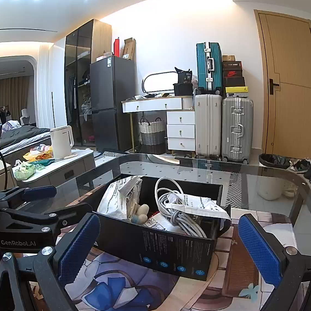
viewer distance to point (102,221): 7.1 inches
point (190,87) observed depth: 73.8 inches
distance from camera to point (187,216): 6.9 inches
closer to viewer point (51,180) vs point (183,156): point (51,180)
